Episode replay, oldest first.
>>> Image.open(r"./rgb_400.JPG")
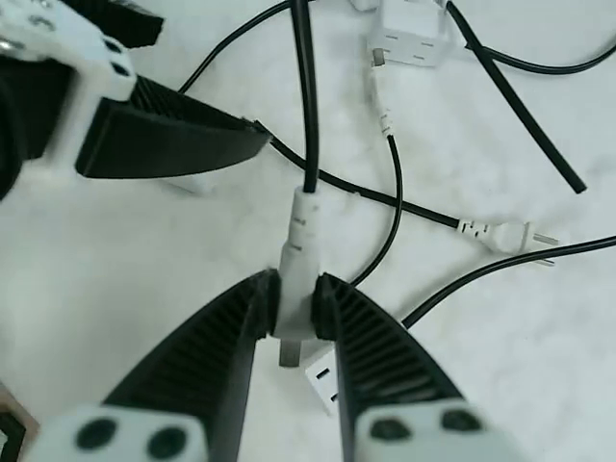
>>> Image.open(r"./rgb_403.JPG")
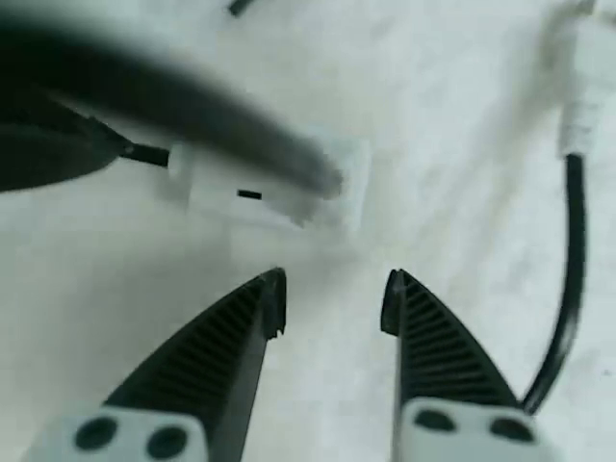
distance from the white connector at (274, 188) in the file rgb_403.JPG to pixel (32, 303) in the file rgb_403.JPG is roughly 8.4 cm
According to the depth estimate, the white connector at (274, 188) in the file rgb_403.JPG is 13.5 cm from the camera.
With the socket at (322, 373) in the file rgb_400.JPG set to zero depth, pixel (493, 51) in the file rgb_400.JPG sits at 4.9 cm.
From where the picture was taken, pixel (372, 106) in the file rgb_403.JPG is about 13.3 cm away.
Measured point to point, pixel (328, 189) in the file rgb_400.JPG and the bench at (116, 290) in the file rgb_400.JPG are 12.5 cm apart.
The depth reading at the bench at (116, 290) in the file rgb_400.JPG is 22.6 cm.
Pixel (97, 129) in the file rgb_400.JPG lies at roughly 11.0 cm from the camera.
